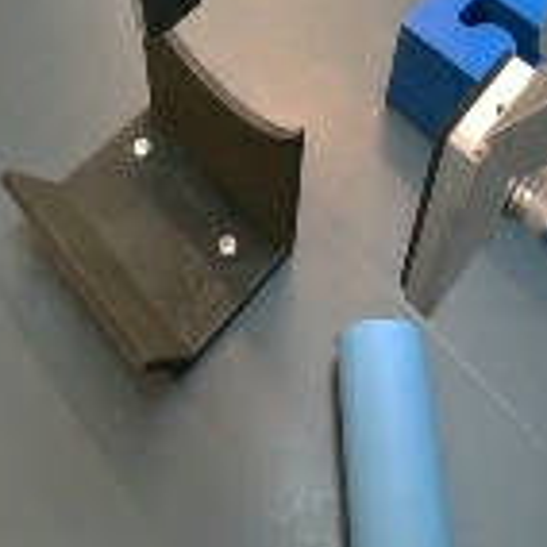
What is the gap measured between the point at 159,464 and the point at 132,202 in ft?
0.382

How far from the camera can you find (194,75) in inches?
12.59

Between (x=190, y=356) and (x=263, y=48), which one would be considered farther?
(x=263, y=48)

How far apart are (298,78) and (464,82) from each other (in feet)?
0.364

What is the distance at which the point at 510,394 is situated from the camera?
0.312 meters

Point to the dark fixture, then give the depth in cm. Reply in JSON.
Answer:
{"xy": [167, 229], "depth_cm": 33.7}

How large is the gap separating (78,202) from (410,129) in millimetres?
209

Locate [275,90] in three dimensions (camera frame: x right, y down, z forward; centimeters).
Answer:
(0.1, -9.2, 39.7)

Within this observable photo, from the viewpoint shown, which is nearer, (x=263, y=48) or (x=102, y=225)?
(x=102, y=225)

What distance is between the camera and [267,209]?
32.8cm

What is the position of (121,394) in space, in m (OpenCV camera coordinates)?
(-0.077, 0.046, 0.303)

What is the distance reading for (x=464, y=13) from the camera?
365 millimetres

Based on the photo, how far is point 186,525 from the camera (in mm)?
278

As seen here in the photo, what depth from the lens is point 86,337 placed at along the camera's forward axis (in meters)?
0.316

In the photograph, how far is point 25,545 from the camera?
27.1cm

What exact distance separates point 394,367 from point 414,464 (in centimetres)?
3.5

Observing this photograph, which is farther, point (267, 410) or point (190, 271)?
point (190, 271)

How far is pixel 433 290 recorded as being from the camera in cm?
13.5
